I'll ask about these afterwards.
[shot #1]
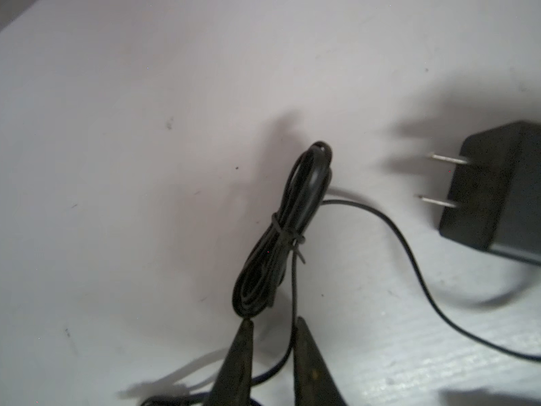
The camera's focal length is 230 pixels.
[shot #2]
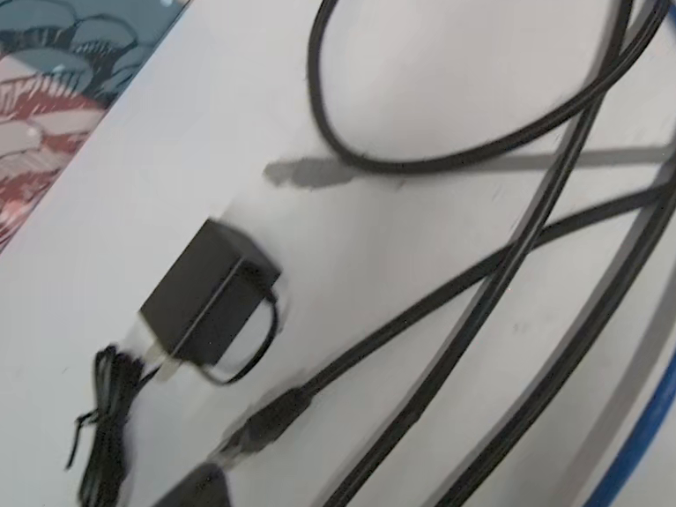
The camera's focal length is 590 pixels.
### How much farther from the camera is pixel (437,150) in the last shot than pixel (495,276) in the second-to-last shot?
181mm

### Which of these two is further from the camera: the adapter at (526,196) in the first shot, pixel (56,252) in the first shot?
pixel (56,252) in the first shot

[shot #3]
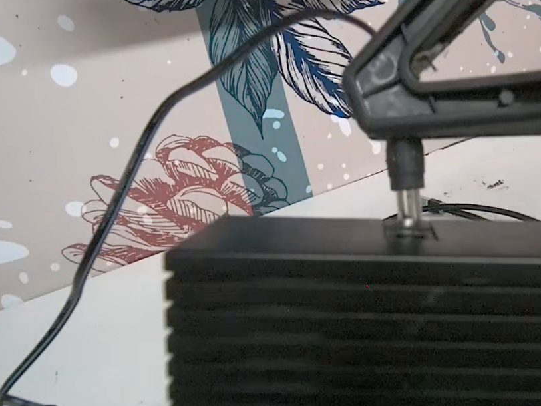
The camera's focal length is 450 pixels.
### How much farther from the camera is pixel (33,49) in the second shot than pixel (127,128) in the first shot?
331mm

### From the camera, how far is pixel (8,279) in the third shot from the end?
approx. 123mm

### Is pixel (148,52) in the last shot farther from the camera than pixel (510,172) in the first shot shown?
yes

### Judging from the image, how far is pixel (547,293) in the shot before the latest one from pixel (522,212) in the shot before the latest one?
approx. 33mm

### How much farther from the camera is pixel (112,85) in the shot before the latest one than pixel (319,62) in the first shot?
380mm

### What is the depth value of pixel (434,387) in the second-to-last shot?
approx. 228mm

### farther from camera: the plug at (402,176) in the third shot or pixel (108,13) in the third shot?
pixel (108,13) in the third shot

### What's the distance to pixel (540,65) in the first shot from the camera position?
approx. 75mm

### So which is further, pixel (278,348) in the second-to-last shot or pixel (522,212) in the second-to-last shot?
pixel (278,348) in the second-to-last shot

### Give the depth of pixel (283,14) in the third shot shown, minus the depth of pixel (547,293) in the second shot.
364mm

